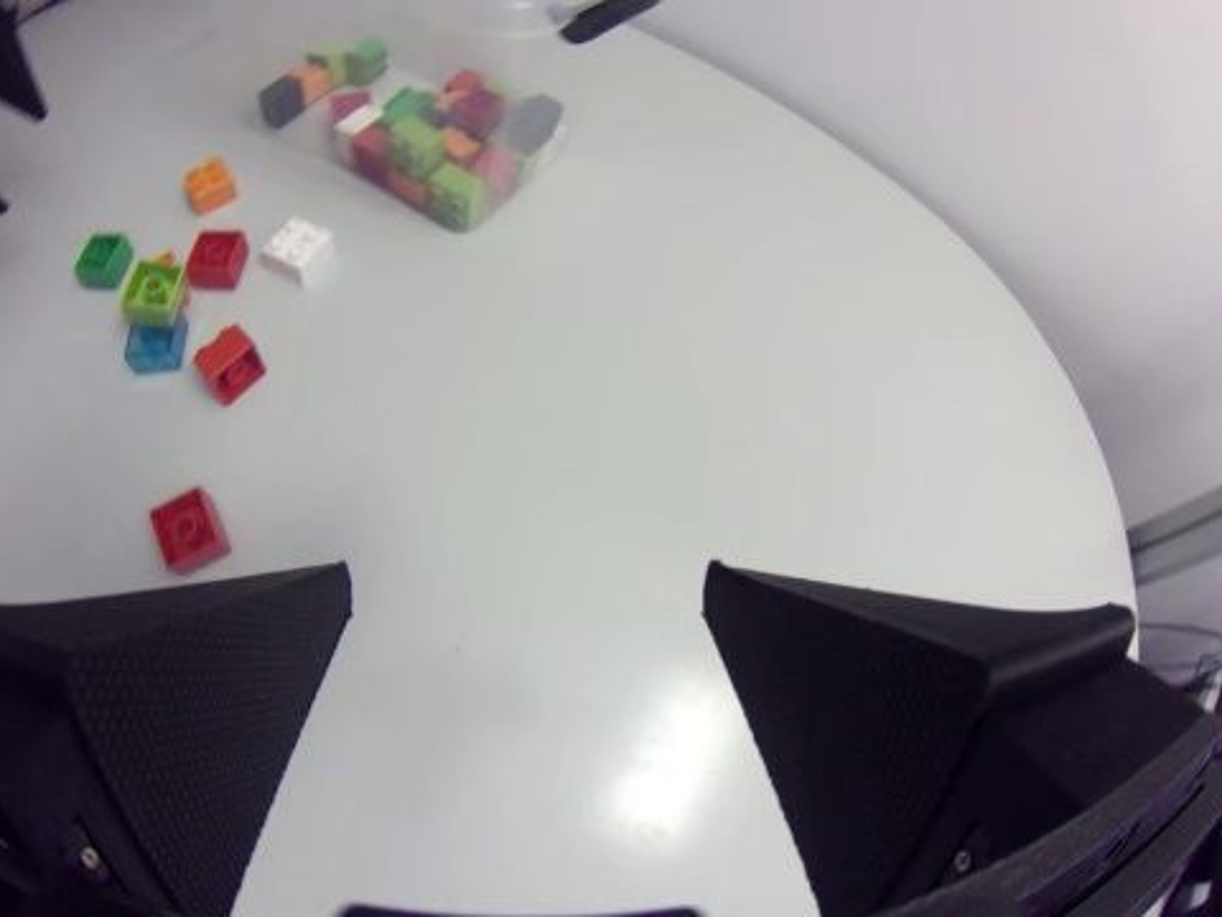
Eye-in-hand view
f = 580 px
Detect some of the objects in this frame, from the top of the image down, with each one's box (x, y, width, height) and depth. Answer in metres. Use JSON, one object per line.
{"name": "clear plastic container", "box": [214, 0, 377, 232], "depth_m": 0.270}
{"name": "lime green toy brick", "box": [344, 38, 43, 49], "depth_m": 0.261}
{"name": "lime green toy brick", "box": [306, 43, 43, 44], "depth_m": 0.272}
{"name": "orange toy brick", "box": [288, 64, 46, 43], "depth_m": 0.300}
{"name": "white toy brick", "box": [334, 104, 48, 59], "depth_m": 0.314}
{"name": "lime green toy brick", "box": [387, 115, 59, 66], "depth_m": 0.312}
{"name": "red toy brick", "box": [351, 125, 36, 61], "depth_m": 0.330}
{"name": "orange toy brick", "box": [440, 127, 41, 41], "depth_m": 0.294}
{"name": "orange toy brick", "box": [183, 158, 54, 56], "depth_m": 0.327}
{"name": "lime green toy brick", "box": [428, 163, 58, 69], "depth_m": 0.329}
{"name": "white toy brick", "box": [260, 217, 74, 71], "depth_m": 0.311}
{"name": "red toy brick", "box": [186, 229, 61, 61], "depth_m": 0.304}
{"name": "green toy brick", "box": [74, 234, 58, 56], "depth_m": 0.297}
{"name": "lime green toy brick", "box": [122, 260, 64, 69], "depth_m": 0.272}
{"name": "blue toy brick", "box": [125, 316, 63, 58], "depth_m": 0.274}
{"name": "red toy brick", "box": [193, 323, 72, 82], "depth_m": 0.267}
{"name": "red toy brick", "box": [150, 487, 82, 86], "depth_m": 0.244}

